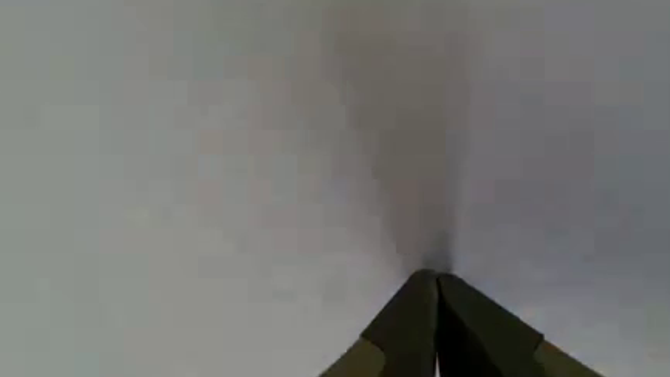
> How much further from the lens than the blue sheet near column 434, row 241 is the spot at column 112, row 255 (millimeters)?
Compared with the blue sheet near column 434, row 241, the spot at column 112, row 255 is farther from the lens by 25 mm.
> Is the spot at column 500, row 50 more distant from the camera than 70 mm? Return a boolean.
True
> does the camera sit more than 200 mm from the spot at column 257, row 159
Return a boolean.
False
> Length of the straight line joining the spot at column 257, row 159 and the blue sheet near column 434, row 241 (millimeters)?
As the crow flies, the spot at column 257, row 159 to the blue sheet near column 434, row 241 is 42 mm.
> Judging from the image, how far is the spot at column 500, row 50 from the spot at column 296, row 124 (millimeters)?
distance from the spot at column 500, row 50 to the spot at column 296, row 124 is roughly 43 mm
> Of the spot at column 503, row 209 and the spot at column 174, row 230, which is a longer way from the camera?
Checking the spot at column 503, row 209 against the spot at column 174, row 230, the farther from the camera turns out to be the spot at column 174, row 230.
> Estimate, in the real 3D scene, the distance from the spot at column 427, row 252 to the spot at column 503, row 209. (Unit: millimeters)
The vector from the spot at column 427, row 252 to the spot at column 503, row 209 has a length of 19 mm.
> What's the range from the camera to the spot at column 296, row 124 (millimeters)?
The distance between the lens and the spot at column 296, row 124 is 106 mm.
